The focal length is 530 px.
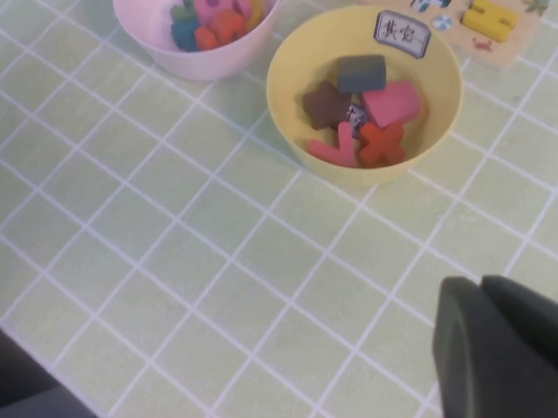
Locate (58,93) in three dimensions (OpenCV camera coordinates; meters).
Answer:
(-0.161, -0.092, 0.402)

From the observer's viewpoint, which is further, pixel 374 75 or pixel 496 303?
pixel 374 75

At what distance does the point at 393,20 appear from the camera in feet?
1.146

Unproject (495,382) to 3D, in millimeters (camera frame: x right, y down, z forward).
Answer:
(31, 23, 73)

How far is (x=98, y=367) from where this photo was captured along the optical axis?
32.4 centimetres

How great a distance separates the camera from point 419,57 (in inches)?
13.97

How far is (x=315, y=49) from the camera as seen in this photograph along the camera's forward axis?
36.5cm

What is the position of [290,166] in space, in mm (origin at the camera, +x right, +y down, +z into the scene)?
(13, -33, 363)

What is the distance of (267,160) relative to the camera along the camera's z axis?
36.6 centimetres

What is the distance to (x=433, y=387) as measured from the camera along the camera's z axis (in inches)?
11.97

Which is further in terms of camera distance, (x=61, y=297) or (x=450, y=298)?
(x=61, y=297)

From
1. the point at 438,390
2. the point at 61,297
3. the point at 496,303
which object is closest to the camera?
the point at 496,303

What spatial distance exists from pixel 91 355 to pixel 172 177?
5.03 inches

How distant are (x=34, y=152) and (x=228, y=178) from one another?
145mm

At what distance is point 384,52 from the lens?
1.219 feet

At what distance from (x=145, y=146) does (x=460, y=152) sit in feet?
0.719

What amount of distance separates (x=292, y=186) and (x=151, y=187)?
0.098 meters

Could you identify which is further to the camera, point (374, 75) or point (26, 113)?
point (26, 113)

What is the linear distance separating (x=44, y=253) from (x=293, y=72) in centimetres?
20.8

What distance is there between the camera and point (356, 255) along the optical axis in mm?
336

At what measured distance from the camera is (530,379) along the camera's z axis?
74mm

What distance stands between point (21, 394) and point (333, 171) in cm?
24.1

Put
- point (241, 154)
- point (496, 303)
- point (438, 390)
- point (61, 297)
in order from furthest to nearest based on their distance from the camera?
point (241, 154) > point (61, 297) > point (438, 390) > point (496, 303)
